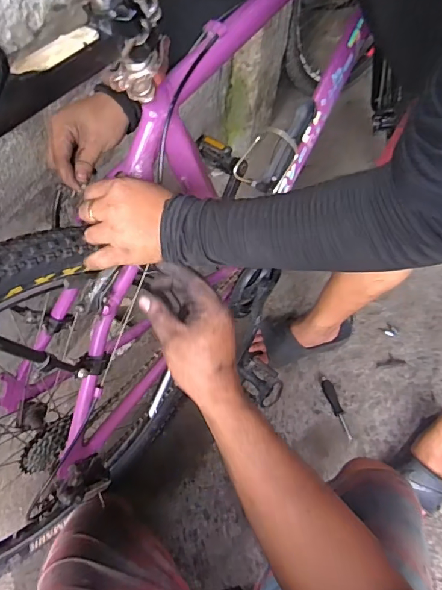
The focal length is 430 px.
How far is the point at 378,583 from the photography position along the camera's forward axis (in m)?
0.369

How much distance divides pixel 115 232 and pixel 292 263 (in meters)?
0.169

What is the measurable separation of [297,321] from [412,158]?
30.81 inches

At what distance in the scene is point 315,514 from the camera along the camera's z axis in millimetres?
391

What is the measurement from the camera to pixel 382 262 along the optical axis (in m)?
0.339

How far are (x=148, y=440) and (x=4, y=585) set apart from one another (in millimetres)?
379

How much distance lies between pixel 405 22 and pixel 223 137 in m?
1.116

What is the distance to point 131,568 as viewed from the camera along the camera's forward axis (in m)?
0.601

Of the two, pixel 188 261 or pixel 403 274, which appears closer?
pixel 188 261

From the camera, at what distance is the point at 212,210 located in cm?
39.6

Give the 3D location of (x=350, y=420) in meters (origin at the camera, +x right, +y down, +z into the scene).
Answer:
(0.291, 0.283, 0.970)

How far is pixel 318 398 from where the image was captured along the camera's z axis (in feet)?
3.315

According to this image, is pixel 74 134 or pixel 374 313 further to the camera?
pixel 374 313

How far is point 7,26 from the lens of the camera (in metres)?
0.548

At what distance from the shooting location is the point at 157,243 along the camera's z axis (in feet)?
1.366

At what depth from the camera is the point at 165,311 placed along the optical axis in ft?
1.406

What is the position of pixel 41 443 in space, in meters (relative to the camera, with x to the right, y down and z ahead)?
(-0.250, 0.206, 0.576)

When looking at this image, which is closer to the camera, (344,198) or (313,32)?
(344,198)

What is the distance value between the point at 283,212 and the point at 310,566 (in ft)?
1.034

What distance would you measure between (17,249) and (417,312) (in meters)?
1.023

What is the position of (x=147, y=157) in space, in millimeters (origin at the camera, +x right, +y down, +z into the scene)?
(-83, -152, 478)

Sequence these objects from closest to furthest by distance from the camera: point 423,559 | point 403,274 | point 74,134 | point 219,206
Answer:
point 219,206 → point 74,134 → point 423,559 → point 403,274

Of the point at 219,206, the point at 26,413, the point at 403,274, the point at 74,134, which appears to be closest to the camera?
the point at 219,206
